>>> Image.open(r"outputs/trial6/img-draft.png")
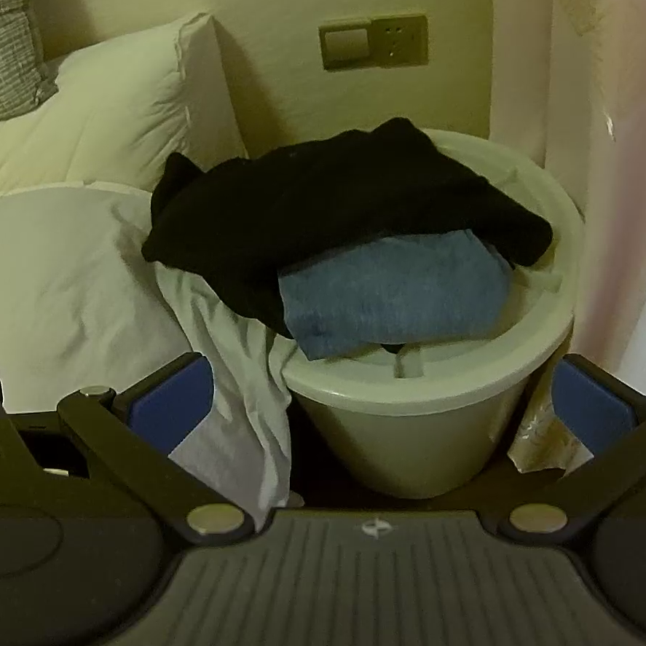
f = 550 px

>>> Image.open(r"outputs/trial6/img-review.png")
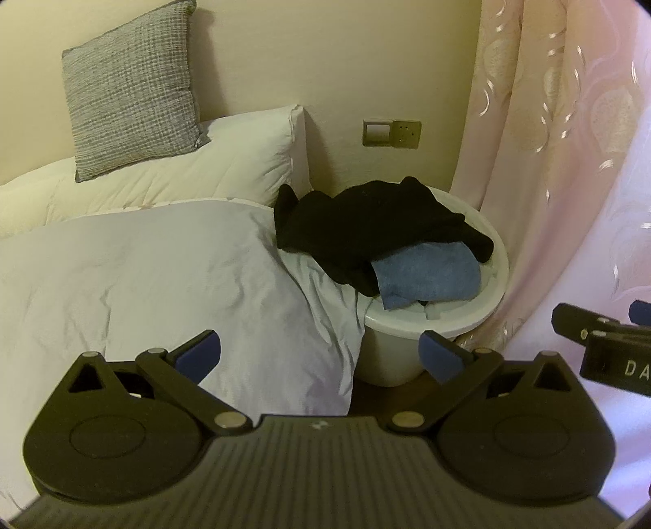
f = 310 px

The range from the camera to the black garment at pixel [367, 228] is 575 millimeters.
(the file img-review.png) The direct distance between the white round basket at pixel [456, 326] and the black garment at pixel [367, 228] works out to 259 millimeters.
